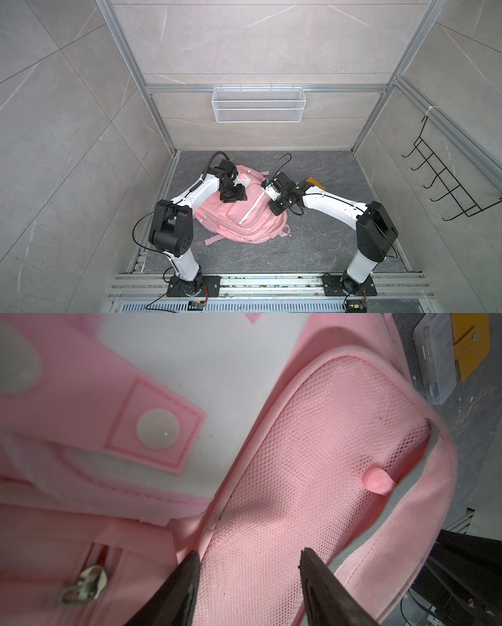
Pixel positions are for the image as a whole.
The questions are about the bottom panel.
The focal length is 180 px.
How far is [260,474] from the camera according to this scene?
9.3cm

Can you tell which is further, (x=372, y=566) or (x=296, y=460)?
(x=372, y=566)

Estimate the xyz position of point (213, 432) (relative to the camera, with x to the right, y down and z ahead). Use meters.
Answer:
(-0.017, -0.013, 0.079)

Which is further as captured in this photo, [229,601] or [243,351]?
[229,601]

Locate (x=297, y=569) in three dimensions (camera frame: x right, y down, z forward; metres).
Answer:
(0.032, 0.069, 0.120)

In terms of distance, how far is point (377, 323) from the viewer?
0.094 metres

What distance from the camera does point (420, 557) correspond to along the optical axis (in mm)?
135

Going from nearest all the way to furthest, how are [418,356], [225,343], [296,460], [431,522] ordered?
[225,343]
[296,460]
[431,522]
[418,356]

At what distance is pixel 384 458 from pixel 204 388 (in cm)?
11.7

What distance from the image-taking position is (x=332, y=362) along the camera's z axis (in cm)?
8.6

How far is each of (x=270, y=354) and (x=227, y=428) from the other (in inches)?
1.41

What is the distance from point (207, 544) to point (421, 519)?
0.513 ft

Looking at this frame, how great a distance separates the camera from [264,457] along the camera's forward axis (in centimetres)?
9.1

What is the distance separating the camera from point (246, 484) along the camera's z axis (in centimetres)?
9.4

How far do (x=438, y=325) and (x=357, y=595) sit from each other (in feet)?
1.117

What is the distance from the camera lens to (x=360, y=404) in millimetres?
98

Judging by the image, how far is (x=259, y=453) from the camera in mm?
90

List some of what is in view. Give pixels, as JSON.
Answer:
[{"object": "pink mesh panel", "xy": [312, 475]}, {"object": "clear plastic box", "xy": [431, 367]}]
